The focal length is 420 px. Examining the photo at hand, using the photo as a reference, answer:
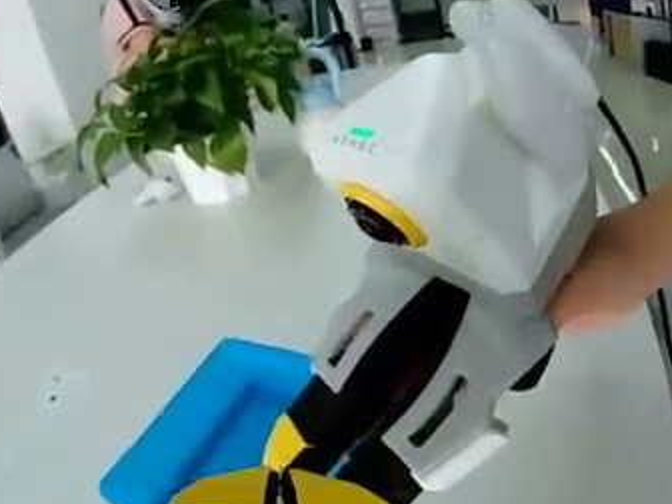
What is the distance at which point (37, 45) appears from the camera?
2.12m

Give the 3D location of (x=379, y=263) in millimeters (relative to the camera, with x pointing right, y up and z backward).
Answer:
(18, -5, -180)

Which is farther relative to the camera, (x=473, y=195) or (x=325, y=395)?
(x=325, y=395)

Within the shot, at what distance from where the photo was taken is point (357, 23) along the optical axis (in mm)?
5268

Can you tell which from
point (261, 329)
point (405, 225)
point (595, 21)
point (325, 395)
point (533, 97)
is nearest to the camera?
point (533, 97)

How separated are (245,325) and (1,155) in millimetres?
2422

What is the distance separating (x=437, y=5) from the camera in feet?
16.27

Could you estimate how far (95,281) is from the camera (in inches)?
23.33

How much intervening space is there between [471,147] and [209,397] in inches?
11.72

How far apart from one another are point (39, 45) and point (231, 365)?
9.948ft

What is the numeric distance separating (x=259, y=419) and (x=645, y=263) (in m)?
0.30

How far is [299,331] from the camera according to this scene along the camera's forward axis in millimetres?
412

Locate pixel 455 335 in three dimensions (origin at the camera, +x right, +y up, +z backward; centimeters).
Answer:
(4.2, -2.9, -14.2)

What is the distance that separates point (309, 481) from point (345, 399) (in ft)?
0.18

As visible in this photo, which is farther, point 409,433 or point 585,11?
point 585,11

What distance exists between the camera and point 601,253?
0.422 feet

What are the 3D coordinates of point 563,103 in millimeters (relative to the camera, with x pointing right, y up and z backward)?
(54, 35, -85)

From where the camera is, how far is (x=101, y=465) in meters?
0.30

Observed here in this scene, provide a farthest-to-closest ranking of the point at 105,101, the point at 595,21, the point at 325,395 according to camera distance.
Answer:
the point at 595,21, the point at 105,101, the point at 325,395

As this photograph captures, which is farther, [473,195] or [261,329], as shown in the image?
[261,329]

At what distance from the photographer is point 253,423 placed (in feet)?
1.06

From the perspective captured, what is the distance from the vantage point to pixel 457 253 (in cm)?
10.5

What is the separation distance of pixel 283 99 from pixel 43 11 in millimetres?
2785
